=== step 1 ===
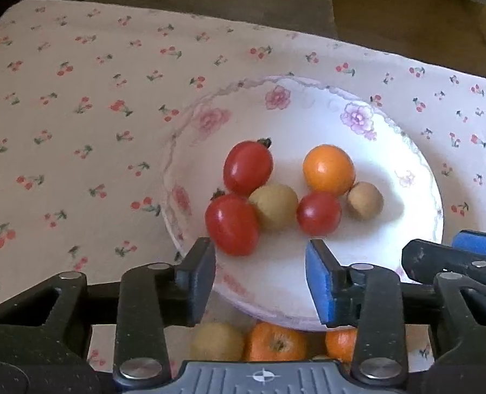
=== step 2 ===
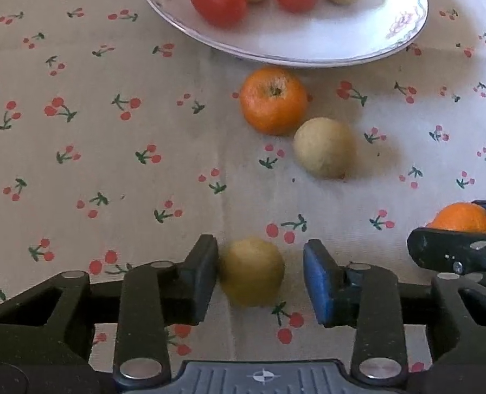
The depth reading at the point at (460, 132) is 21.6 cm.
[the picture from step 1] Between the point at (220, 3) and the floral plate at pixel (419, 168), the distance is 27.1 cm.
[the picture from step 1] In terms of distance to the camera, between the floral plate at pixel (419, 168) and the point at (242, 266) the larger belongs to the floral plate at pixel (419, 168).
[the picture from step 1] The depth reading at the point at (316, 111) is 29.9 cm.
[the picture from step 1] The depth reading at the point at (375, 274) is 10.1 cm.
